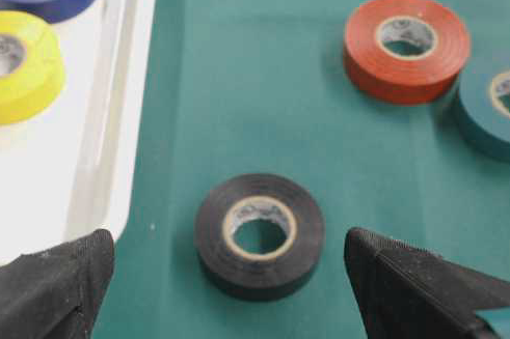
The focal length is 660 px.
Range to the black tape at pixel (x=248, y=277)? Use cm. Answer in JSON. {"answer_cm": 32.2}
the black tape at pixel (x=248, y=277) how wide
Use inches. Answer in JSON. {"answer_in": 2.6}
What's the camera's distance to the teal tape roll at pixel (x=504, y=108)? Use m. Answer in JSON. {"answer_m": 0.370}
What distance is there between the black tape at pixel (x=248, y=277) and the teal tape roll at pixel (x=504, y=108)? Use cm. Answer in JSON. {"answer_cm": 17.9}
